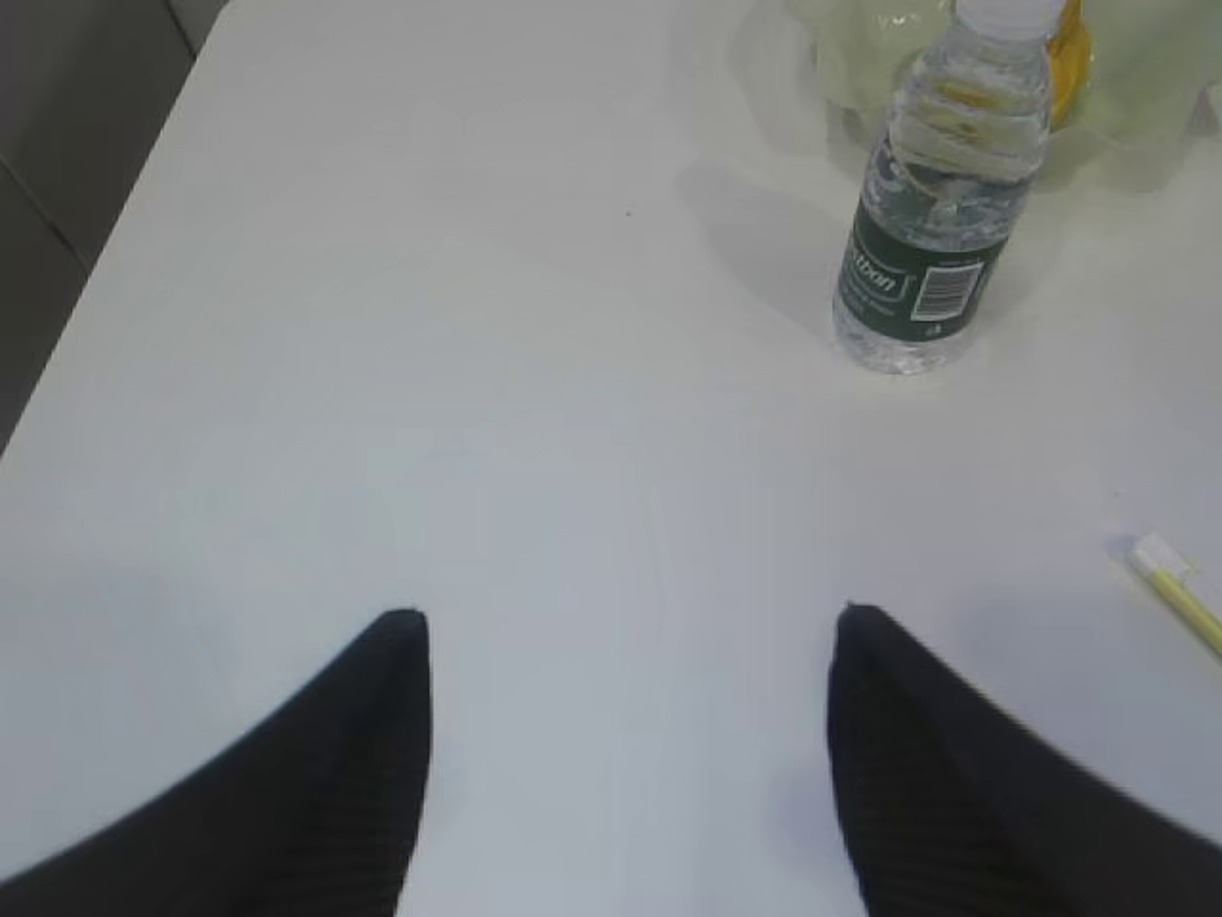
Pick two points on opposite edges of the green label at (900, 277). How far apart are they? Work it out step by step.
True size: about 5.4 cm
Edge pixels: (845, 264), (980, 297)
Size in the image = sqrt((980 - 845)^2 + (297 - 264)^2) = 139 px
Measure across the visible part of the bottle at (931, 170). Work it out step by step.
True size: about 5.6 cm
Edge pixels: (874, 147), (1023, 207)
Size in the image = sqrt((1023 - 874)^2 + (207 - 147)^2) = 161 px
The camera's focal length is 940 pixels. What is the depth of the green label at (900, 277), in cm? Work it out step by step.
Distance from the camera = focal length * true size / size in the image = 940 * 5.4 / 139 = 36.5 cm
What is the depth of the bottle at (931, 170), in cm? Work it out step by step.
Distance from the camera = focal length * true size / size in the image = 940 * 5.6 / 161 = 32.7 cm
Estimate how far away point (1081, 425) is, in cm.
39.5
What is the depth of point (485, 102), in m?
0.520
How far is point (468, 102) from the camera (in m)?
0.521
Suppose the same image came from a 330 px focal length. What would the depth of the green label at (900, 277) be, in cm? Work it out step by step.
Distance from the camera = focal length * true size / size in the image = 330 * 5.4 / 139 = 12.8 cm
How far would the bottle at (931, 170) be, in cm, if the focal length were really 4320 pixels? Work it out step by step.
Distance from the camera = focal length * true size / size in the image = 4320 * 5.6 / 161 = 150.3 cm
